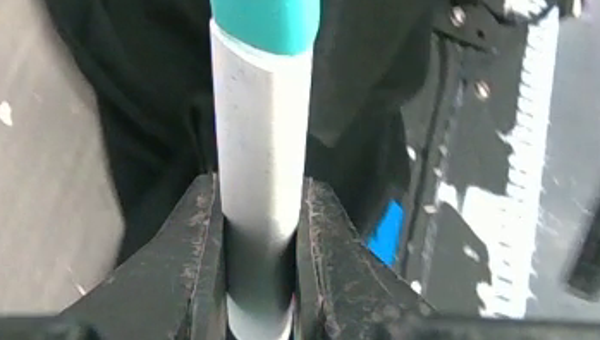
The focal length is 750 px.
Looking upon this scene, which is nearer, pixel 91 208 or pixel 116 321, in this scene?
pixel 116 321

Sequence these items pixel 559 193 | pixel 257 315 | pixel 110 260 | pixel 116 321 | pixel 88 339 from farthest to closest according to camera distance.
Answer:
pixel 559 193 > pixel 110 260 > pixel 257 315 > pixel 116 321 > pixel 88 339

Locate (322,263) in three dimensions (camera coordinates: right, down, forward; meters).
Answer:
(0.003, 0.012, 0.099)

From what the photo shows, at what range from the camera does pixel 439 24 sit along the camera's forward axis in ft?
1.644

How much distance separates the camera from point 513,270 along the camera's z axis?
46.3 cm

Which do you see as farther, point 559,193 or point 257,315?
point 559,193

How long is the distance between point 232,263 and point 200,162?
223 mm

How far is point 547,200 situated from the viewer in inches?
19.27

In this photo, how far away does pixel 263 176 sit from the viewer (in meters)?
0.104

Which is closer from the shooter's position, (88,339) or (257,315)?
(88,339)

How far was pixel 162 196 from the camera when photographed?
0.362 m

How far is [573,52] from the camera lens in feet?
1.778

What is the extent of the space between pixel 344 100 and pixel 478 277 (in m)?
0.284

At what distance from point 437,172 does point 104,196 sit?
0.203m

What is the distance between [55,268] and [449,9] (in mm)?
309

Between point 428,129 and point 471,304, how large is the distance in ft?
0.361

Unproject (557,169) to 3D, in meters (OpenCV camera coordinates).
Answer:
(0.170, -0.001, 0.500)

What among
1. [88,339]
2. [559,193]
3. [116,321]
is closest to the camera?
[88,339]

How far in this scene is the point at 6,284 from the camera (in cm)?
36.8

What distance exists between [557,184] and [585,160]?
3.3cm

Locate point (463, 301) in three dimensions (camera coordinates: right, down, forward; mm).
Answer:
(94, 76, 444)

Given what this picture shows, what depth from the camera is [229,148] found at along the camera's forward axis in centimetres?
10.1

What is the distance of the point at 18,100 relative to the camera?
400 millimetres
